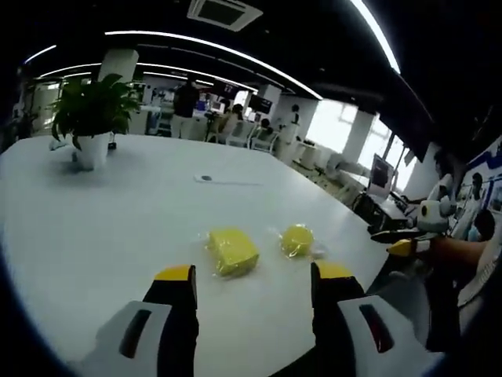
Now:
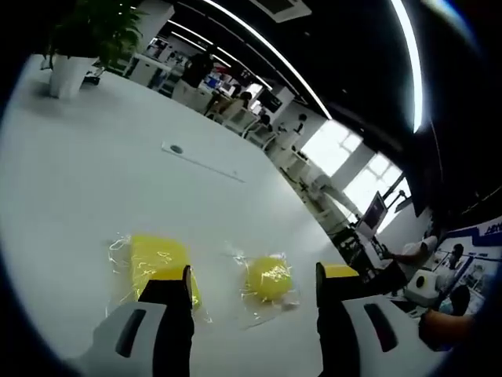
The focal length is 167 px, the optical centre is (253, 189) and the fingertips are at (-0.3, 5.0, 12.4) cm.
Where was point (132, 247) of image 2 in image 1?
[213, 237]
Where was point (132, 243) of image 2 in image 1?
[211, 235]
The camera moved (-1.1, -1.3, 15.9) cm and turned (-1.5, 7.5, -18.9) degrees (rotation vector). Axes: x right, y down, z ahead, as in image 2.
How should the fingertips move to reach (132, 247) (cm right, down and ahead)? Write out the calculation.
In image 1: (213, 237)
Lens distortion: too large to triangulate
Depth by eye ≈ 13.1 cm
Right of the camera ≈ -12.6 cm
Down from the camera ≈ 6.1 cm
From the fingertips = (right, down, depth) - fingertips = (-12.6, 6.1, 13.1) - (-0.3, 5.0, 12.4) = (-12.3, 1.1, 0.7) cm
If I closed now, would that point be between the fingertips? no
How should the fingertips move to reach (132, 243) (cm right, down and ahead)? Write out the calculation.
In image 1: (211, 235)
Lens distortion: too large to triangulate
Depth by eye ≈ 13.5 cm
Right of the camera ≈ -13.0 cm
Down from the camera ≈ 5.7 cm
From the fingertips = (right, down, depth) - fingertips = (-13.0, 5.7, 13.5) - (-0.3, 5.0, 12.4) = (-12.7, 0.7, 1.1) cm
If I closed now, would that point be between the fingertips? no
